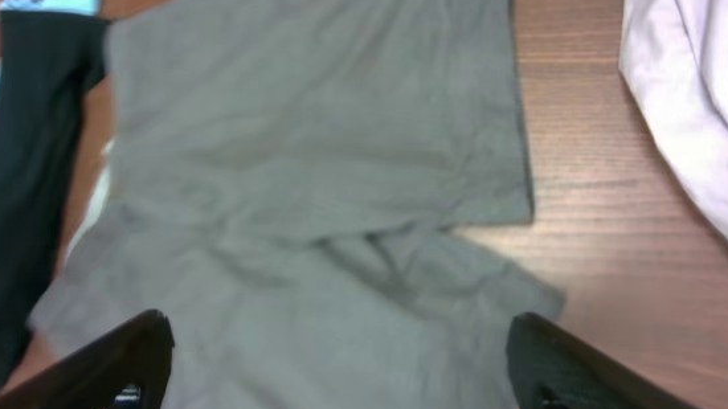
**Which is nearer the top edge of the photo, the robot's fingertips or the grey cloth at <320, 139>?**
the grey cloth at <320, 139>

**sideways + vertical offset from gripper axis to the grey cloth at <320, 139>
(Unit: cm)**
left 2.0 cm; down 7.2 cm

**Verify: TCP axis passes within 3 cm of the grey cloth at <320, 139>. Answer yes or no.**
no

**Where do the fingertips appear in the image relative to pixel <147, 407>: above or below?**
above

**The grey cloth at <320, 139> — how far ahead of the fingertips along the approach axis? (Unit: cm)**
33.0 cm

